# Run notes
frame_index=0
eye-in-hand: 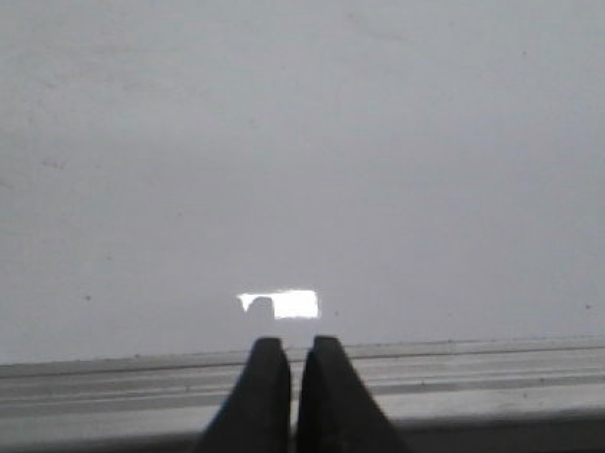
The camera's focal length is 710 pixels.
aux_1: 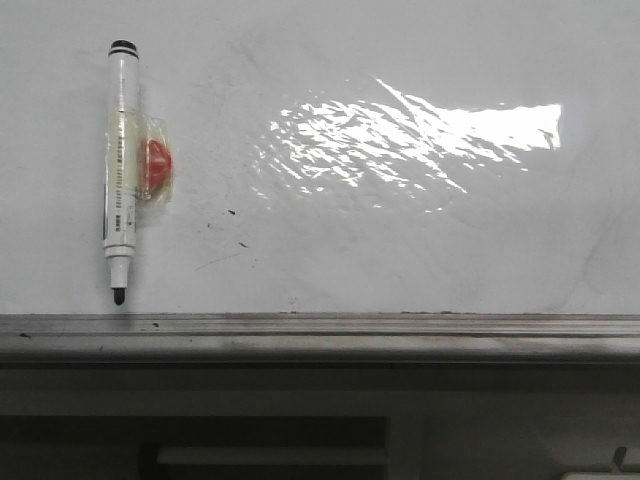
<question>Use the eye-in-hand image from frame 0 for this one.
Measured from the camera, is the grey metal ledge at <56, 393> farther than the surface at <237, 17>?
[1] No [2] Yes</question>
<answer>1</answer>
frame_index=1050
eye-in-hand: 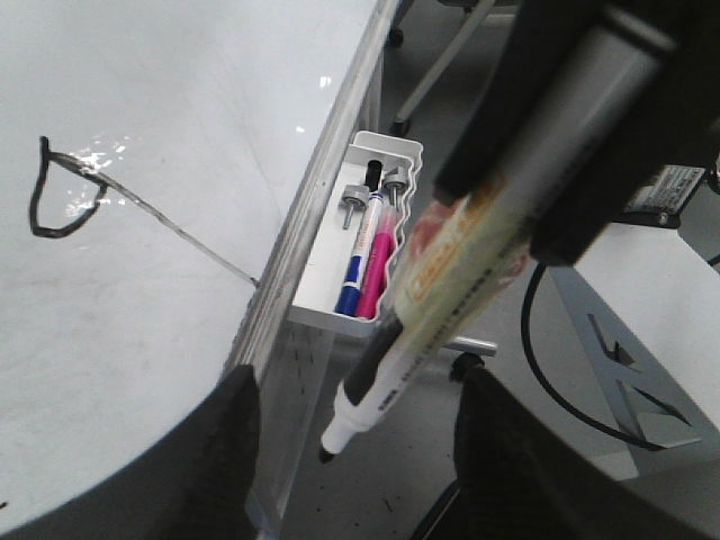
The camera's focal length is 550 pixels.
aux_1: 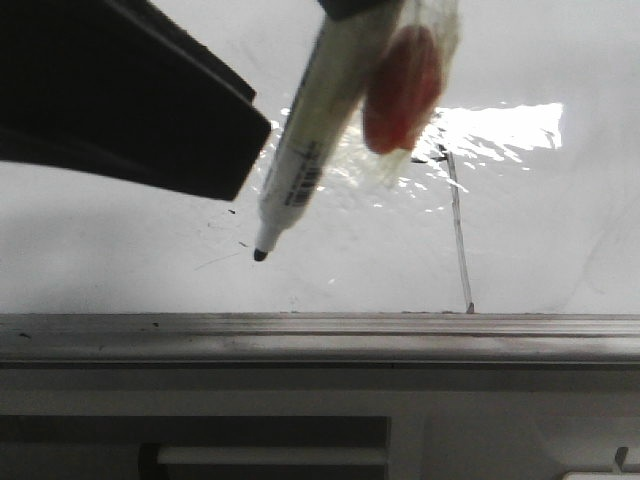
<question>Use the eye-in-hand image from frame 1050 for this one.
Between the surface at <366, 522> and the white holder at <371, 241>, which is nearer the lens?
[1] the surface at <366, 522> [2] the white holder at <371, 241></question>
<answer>2</answer>
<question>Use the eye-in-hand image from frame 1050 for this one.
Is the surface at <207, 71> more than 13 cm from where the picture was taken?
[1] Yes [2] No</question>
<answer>1</answer>
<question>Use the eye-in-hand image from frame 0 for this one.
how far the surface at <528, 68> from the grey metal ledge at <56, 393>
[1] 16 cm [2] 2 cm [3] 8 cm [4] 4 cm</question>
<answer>1</answer>
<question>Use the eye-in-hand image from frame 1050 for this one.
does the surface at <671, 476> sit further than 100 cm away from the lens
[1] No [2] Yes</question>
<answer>1</answer>
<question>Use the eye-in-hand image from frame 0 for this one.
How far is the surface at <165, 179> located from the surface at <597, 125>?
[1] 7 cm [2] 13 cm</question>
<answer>2</answer>
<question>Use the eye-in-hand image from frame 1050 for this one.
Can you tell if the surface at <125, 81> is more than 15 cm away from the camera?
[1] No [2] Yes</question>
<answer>2</answer>
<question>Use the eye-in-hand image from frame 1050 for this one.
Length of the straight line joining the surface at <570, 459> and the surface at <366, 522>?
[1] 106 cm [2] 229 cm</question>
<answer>1</answer>
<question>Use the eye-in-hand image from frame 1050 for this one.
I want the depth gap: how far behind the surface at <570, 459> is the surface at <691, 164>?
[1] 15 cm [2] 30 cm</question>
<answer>2</answer>
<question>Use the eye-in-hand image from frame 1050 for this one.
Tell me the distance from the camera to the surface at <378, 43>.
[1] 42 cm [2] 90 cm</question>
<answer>1</answer>
